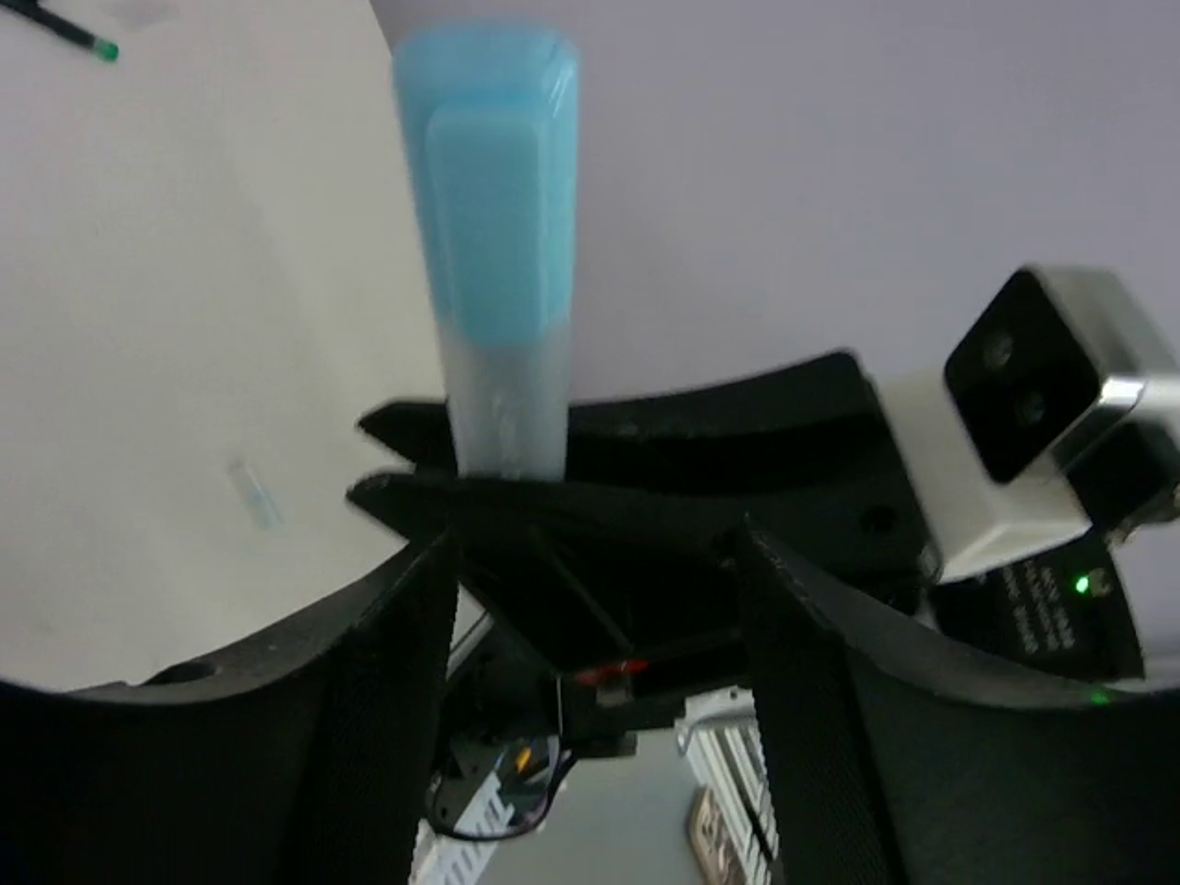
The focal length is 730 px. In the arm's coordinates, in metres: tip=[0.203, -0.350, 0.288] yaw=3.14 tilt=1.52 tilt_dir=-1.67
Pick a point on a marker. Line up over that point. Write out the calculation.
Marker: at (76, 35)
Where the gripper would land: (532, 551)
Gap right in the image ≈ -0.085 m
Gap up in the image ≈ 0.317 m
Image right, in the arm's axes = (cos(yaw), sin(yaw)) = (cos(3.14), sin(3.14)) = (-1.000, 0.002)
Image up, in the arm's axes = (-sin(yaw), cos(yaw)) = (-0.002, -1.000)
Move = gap right × image right + gap up × image up = -0.085 × (-1.000, 0.002) + 0.317 × (-0.002, -1.000) = (0.084, -0.317) m
Target = tip + move = (0.203, -0.350) + (0.084, -0.317) = (0.287, -0.667) m
Length of the move = √(0.084² + (-0.317)²) = 0.328 m
Lined up already (within 0.02 m)? 0.328 ≥ 0.02, so no
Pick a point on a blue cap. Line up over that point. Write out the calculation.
Blue cap: at (485, 91)
Where the gripper would land: (532, 551)
Gap right in the image ≈ -0.081 m
Gap up in the image ≈ 0.014 m
Image right, in the arm's axes = (cos(yaw), sin(yaw)) = (cos(3.14), sin(3.14)) = (-1.000, 0.002)
Image up, in the arm's axes = (-sin(yaw), cos(yaw)) = (-0.002, -1.000)
Move = gap right × image right + gap up × image up = -0.081 × (-1.000, 0.002) + 0.014 × (-0.002, -1.000) = (0.081, -0.014) m
Target = tip + move = (0.203, -0.350) + (0.081, -0.014) = (0.284, -0.364) m
Length of the move = √(0.081² + (-0.014)²) = 0.082 m
Lined up already (within 0.02 m)? 0.082 ≥ 0.02, so no
